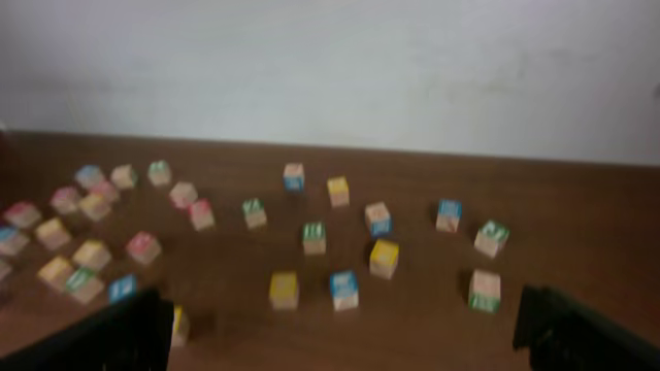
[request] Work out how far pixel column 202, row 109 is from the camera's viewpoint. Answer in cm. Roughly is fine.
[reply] 69
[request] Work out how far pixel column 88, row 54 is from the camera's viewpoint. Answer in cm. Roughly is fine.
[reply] 66
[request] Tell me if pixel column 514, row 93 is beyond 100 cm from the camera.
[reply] No.
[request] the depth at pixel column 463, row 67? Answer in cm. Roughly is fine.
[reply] 52
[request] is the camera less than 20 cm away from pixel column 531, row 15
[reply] No.
